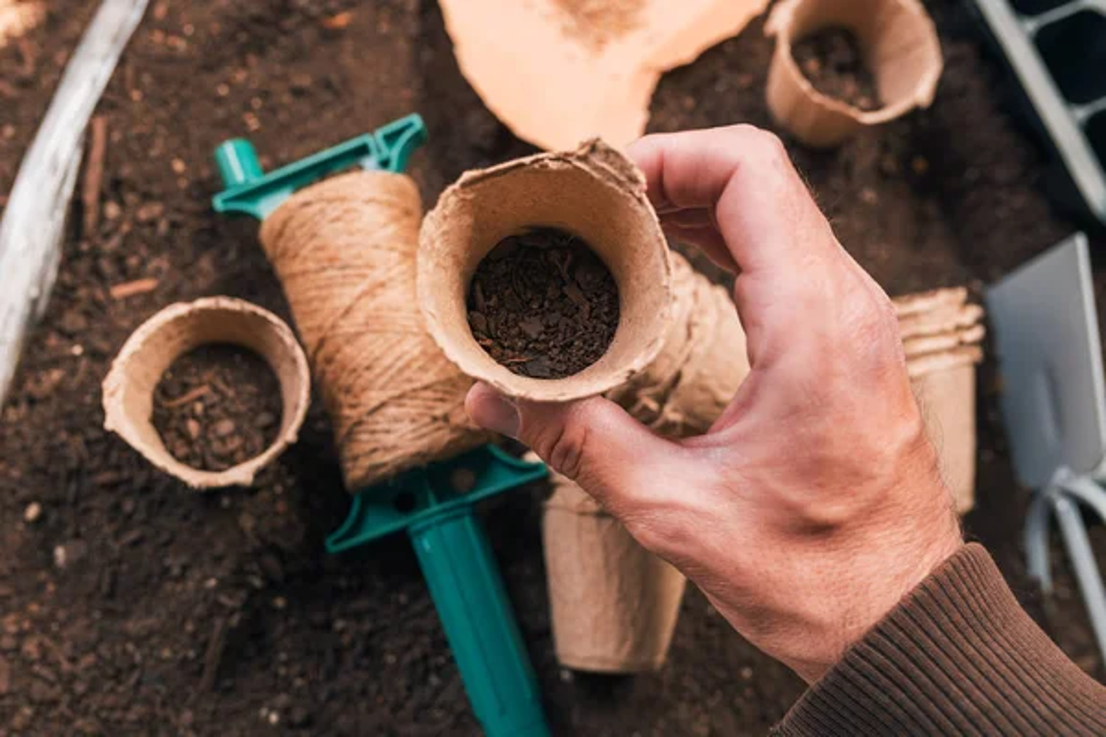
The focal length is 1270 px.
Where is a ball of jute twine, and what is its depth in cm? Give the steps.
Location: (367, 323)
Edges: (327, 183), (411, 467)
Size in the image = sqrt((411 - 327)^2 + (467 - 183)^2) = 296 px
Actual size ≈ 9.7 cm
Distance = focal length * actual size / size in the image = 1270 * 9.7 / 296 = 41.6 cm
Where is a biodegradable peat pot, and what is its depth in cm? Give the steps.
Location: (566, 207)
Edges: (419, 251), (671, 268)
Size in the image = sqrt((671 - 419)^2 + (268 - 251)^2) = 253 px
Actual size ≈ 6.1 cm
Distance = focal length * actual size / size in the image = 1270 * 6.1 / 253 = 30.6 cm
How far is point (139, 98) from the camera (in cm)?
47.4
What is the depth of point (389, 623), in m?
0.456
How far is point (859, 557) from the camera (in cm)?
32.5
